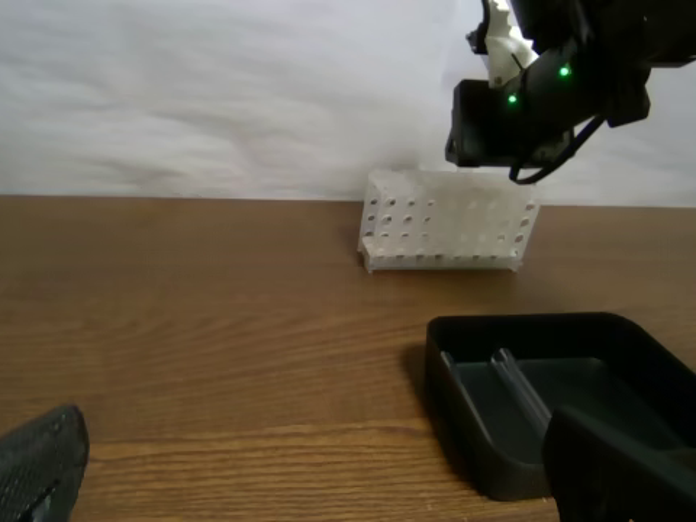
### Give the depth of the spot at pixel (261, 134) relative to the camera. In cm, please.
59.1

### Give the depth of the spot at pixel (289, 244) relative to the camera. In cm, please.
53.1

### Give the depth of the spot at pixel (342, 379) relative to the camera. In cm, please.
35.8

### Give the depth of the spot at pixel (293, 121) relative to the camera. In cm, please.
59.1

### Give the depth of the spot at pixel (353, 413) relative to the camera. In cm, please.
32.8

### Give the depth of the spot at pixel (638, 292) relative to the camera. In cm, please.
53.9

